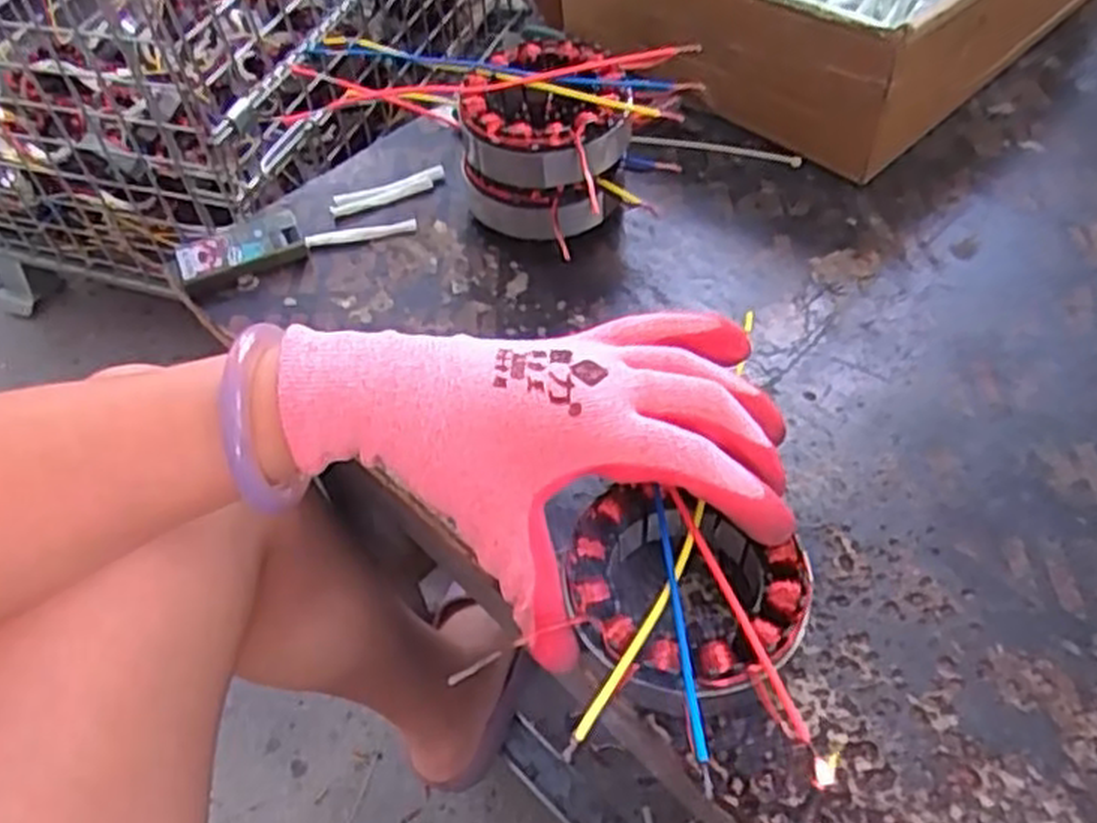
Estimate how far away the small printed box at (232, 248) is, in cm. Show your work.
Endpoints: (177, 279), (303, 234)
True size ≈ 7.4 cm
Size in the image = √((303 - 177)² + (279 - 234)²) = 134 px
Focal length ≈ 890 px
Depth = focal length · true size / size in the image = 890 · 7.4 / 134 = 49.1 cm
